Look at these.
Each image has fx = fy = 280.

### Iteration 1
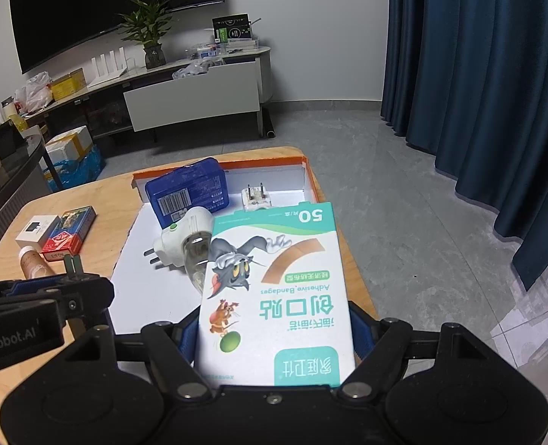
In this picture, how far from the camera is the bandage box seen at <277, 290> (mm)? approx. 113 mm
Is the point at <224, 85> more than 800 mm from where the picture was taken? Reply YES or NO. YES

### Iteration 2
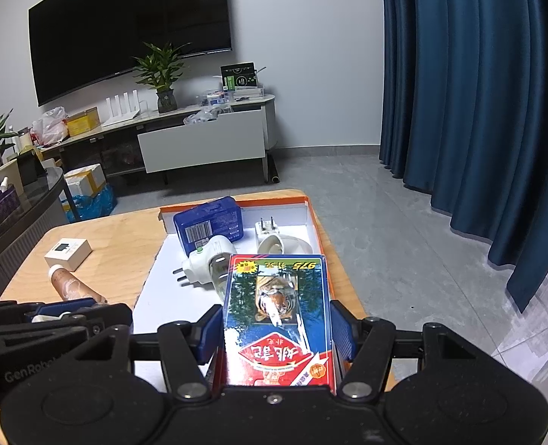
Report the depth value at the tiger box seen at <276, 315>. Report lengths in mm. approx. 129 mm
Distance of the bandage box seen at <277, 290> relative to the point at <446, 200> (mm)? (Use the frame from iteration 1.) approx. 1067 mm
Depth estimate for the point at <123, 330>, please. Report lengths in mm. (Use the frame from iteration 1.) approx. 219 mm
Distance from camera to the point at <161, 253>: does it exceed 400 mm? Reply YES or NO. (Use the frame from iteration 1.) NO
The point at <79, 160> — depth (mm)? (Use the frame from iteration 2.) approx. 1330 mm
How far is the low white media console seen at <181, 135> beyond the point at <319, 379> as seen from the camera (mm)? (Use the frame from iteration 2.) approx. 1110 mm
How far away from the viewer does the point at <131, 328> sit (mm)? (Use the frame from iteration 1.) approx. 221 mm
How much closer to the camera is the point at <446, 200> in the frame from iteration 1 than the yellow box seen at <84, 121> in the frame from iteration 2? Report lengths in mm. 406 mm
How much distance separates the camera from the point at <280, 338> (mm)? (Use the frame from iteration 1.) approx. 99 mm
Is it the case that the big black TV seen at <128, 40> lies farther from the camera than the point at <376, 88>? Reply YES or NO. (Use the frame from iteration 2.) NO
